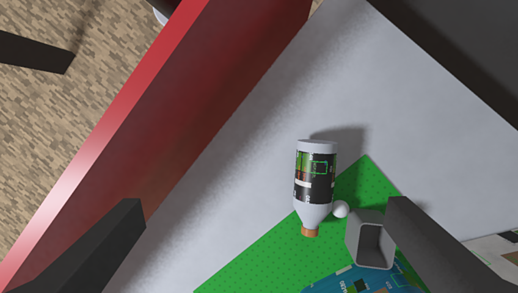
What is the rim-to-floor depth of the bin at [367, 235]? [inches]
2.3 inches
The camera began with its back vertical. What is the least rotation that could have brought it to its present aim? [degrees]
81 degrees
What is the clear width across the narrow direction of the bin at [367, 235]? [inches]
2.2 inches
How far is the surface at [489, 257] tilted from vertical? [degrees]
0 degrees
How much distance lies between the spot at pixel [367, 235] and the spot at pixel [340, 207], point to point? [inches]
3.5 inches
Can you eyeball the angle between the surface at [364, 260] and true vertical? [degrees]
0 degrees
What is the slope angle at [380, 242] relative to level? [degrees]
90 degrees
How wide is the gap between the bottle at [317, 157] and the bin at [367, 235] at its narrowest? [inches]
1.7 inches
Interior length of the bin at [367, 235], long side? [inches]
2.8 inches
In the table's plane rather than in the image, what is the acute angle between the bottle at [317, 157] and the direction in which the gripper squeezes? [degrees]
86 degrees
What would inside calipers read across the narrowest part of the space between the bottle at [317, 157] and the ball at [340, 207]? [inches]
0.3 inches
